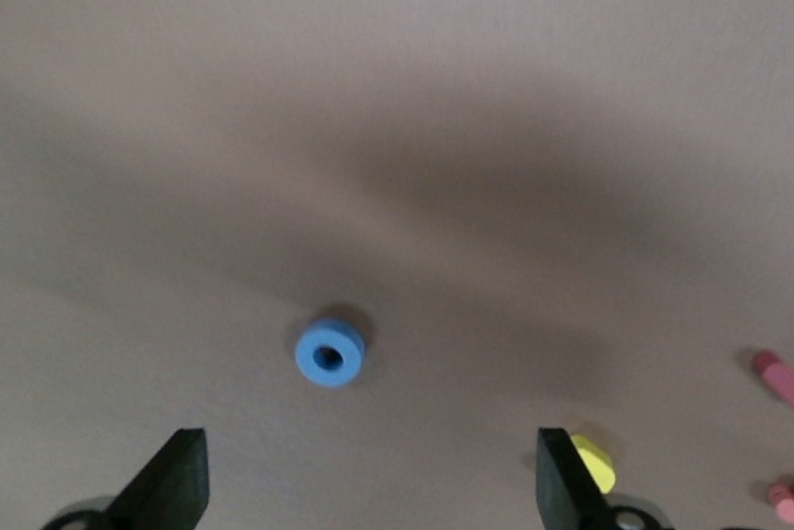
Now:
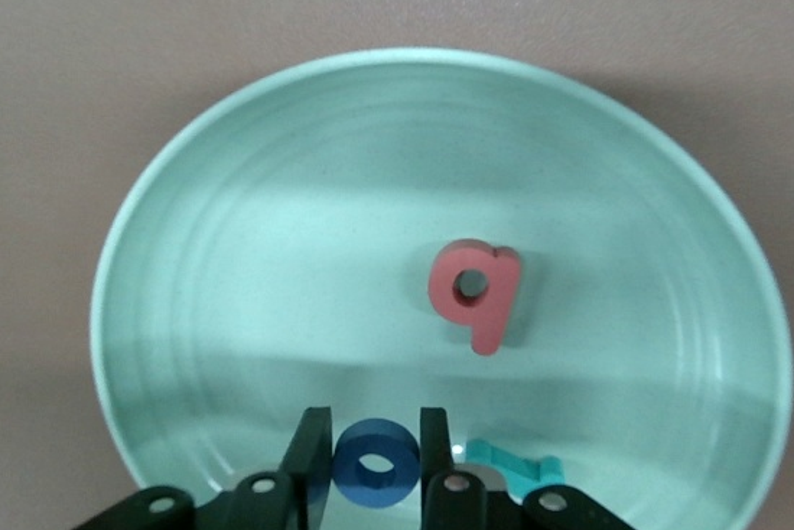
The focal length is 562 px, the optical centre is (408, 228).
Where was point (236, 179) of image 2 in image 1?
out of view
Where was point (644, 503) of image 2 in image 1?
out of view
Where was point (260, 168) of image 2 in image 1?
out of view
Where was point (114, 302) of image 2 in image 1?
out of view
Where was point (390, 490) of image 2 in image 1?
moved
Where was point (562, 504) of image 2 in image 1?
on the gripper
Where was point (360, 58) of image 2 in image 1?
out of view
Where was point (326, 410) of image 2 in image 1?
on the gripper
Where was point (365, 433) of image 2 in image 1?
moved
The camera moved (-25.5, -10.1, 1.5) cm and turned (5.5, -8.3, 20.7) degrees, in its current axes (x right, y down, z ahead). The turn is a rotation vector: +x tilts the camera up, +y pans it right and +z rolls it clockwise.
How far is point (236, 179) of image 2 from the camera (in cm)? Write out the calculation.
In image 1: out of view, so can't triangulate
Depth ≈ 16.0 cm
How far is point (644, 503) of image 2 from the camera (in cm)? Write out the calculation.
In image 1: out of view, so can't triangulate
Depth ≈ 17.5 cm
